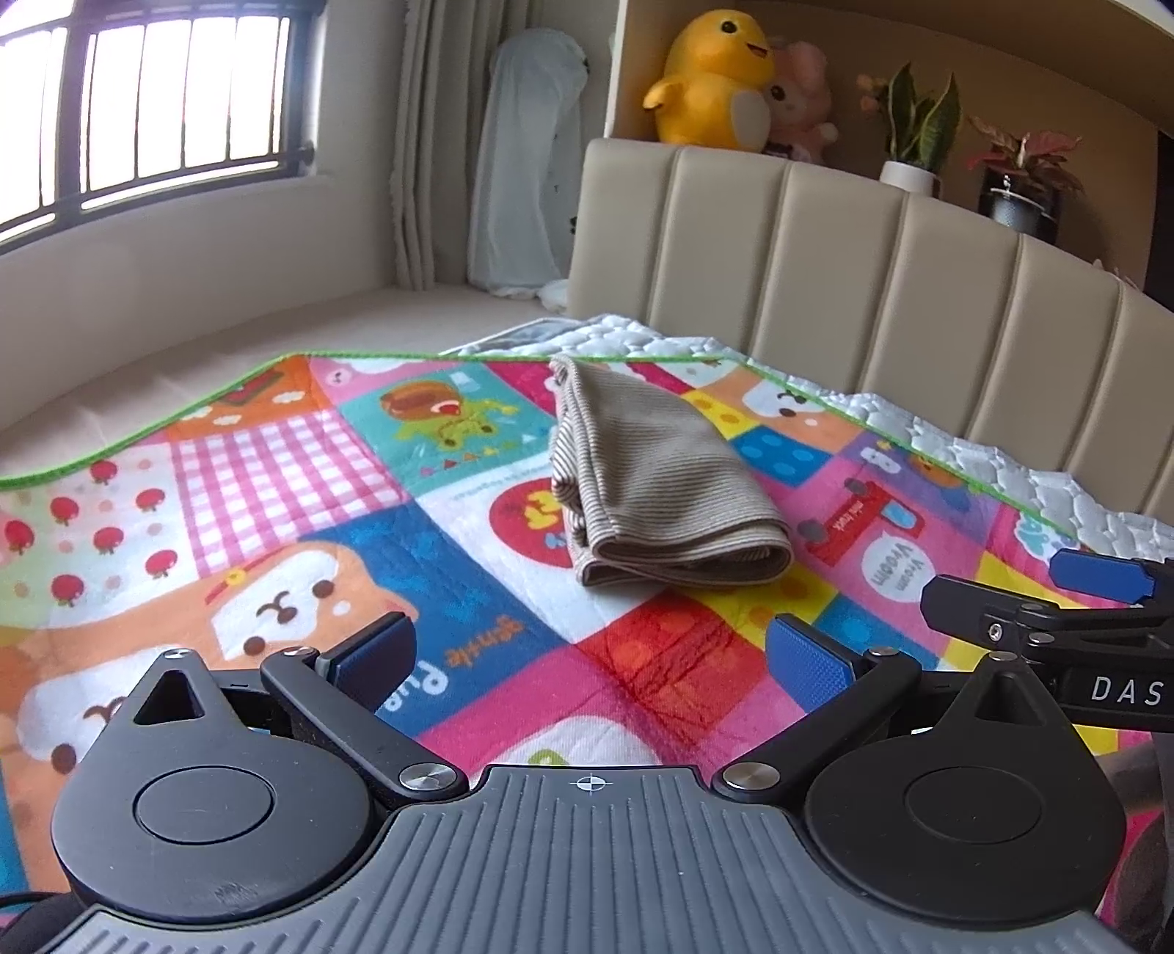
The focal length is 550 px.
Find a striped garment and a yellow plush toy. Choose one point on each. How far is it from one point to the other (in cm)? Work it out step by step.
Striped garment: at (654, 492), depth ≈ 38.3 cm
Yellow plush toy: at (706, 100), depth ≈ 81.2 cm
Gap across the image ≈ 73.2 cm
Depth gap = 81.2 − 38.3 = 42.9 cm
Distance = √(gap across the image² + depth gap²) = √(73.2² + 42.9²) = 84.8 cm
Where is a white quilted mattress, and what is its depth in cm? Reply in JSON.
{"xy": [1057, 498], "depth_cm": 55.2}
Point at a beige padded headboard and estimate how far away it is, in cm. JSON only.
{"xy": [850, 282], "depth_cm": 70.1}
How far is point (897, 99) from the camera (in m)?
0.755
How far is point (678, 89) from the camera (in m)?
0.821
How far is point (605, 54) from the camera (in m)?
1.219
